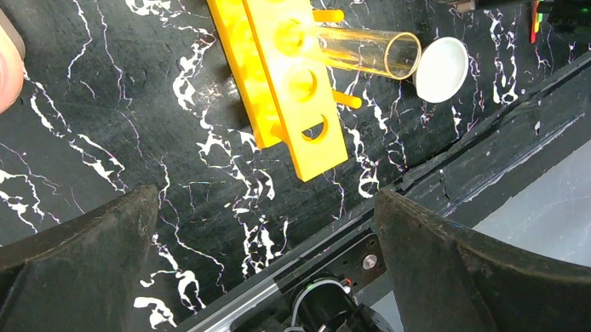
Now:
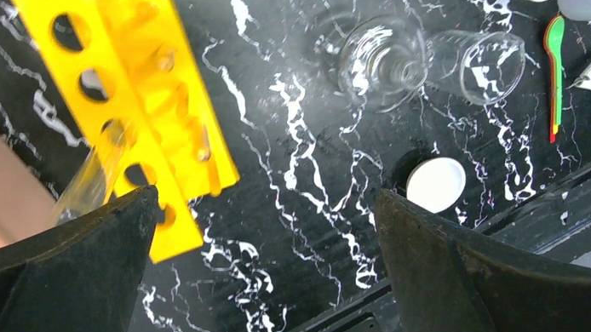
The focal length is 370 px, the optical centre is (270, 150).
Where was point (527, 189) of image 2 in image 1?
[511, 92]
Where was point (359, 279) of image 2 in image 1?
[362, 186]
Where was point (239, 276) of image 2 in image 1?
[238, 176]
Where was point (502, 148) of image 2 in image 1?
[492, 44]
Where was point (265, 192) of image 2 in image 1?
hidden
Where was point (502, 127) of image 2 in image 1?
[494, 20]
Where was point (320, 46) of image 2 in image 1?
out of view
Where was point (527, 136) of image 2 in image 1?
[513, 33]
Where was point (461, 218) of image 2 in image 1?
[457, 120]
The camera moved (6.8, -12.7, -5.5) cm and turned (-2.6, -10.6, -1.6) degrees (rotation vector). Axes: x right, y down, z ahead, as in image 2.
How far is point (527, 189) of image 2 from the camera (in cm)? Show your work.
In image 1: (511, 92)
Lens distortion: small
Without the rotation = (511, 92) rotated by (2.6, 10.6, 1.6) degrees = (628, 73)
Parallax in y = 73 - 189 = -116 px
Pixels from centre = 73 - 150 = -77 px
Depth = (focal length × move down - pixels from centre × move ahead) / parallax = (370 × (-12.7) - (-77) × (-5.5)) / (-116) = (-4699 - 423.5) / (-116) = -5122.5 / (-116) = 44.2 cm
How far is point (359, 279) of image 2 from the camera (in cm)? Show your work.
In image 1: (362, 186)
Lens distortion: small
Without the rotation = (362, 186) rotated by (2.6, 10.6, 1.6) degrees = (438, 175)
Parallax in y = 175 - 279 = -104 px
Pixels from centre = 175 - 150 = 25 px
Depth = (focal length × move down - pixels from centre × move ahead) / parallax = (370 × (-12.7) - 25 × (-5.5)) / (-104) = (-4699 - (-137.5)) / (-104) = -4561.5 / (-104) = 43.9 cm
